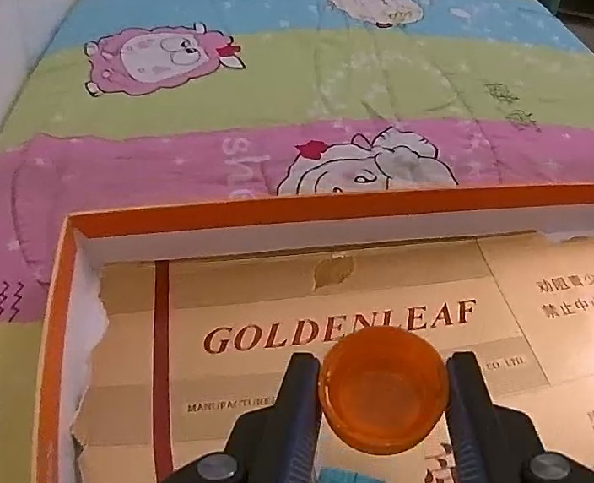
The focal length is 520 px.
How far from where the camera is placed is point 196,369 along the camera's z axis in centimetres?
19.0

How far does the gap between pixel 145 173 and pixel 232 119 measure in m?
0.065

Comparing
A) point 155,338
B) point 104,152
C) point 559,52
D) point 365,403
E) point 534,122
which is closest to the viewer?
point 365,403

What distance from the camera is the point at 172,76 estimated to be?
1.098ft

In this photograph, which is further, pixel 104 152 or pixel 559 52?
pixel 559 52

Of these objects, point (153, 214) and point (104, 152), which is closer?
point (153, 214)

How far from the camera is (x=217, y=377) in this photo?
0.616 ft

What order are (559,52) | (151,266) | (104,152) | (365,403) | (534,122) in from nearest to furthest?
(365,403), (151,266), (104,152), (534,122), (559,52)

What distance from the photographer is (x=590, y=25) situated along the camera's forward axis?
1.787 meters

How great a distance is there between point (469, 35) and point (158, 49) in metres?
0.258

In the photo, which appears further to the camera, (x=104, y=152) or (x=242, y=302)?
(x=104, y=152)

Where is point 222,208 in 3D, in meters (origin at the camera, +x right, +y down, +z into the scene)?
(-0.030, -0.013, 0.209)

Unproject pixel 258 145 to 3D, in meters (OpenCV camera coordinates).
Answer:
(-0.022, -0.052, 0.283)

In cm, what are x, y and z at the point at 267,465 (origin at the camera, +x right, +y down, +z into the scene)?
(-0.6, 3.8, 8.3)

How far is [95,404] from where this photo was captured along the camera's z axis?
0.175m

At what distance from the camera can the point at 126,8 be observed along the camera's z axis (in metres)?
0.415

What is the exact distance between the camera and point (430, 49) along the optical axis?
379mm

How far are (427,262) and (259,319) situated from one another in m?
0.080

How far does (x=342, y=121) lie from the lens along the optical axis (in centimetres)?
30.3

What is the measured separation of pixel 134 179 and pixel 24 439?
0.144 m

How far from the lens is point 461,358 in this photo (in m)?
0.110

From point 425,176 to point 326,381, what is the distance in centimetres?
17.9

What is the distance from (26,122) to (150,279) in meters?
0.169
